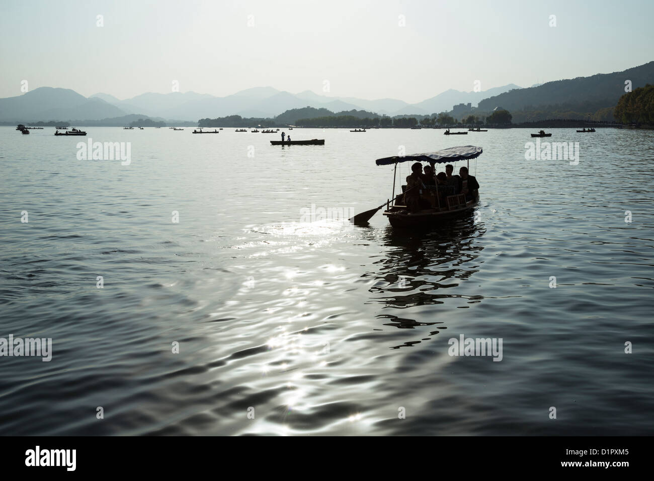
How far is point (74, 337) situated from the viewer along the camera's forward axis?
37.4 ft

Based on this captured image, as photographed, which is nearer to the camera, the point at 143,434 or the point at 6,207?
the point at 143,434

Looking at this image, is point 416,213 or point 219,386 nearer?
point 219,386

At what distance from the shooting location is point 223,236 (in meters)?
22.7

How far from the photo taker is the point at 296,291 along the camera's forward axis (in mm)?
14703

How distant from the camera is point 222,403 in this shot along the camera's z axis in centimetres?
819

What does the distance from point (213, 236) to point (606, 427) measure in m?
18.2

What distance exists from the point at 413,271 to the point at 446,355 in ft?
22.7

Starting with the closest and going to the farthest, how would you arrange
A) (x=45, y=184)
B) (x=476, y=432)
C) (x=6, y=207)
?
(x=476, y=432)
(x=6, y=207)
(x=45, y=184)

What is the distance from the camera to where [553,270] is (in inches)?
656

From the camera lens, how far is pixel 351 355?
1012cm

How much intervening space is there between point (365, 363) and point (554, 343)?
13.8 feet

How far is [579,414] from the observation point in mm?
7770

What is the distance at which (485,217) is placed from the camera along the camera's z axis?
92.5 feet

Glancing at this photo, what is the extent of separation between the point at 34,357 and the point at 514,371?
9.58 meters

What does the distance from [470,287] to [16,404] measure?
11.6 meters

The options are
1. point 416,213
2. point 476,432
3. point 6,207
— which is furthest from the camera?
point 6,207

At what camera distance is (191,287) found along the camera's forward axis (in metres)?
15.1

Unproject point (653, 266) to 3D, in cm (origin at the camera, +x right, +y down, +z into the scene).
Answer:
(1090, 87, 1678)

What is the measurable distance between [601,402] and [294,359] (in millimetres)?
5405

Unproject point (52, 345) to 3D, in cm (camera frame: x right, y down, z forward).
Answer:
(-602, 229, 1099)

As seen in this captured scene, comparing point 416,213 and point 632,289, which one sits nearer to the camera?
point 632,289

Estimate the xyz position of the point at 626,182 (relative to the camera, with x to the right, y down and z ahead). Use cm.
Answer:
(2532, -490, 4250)
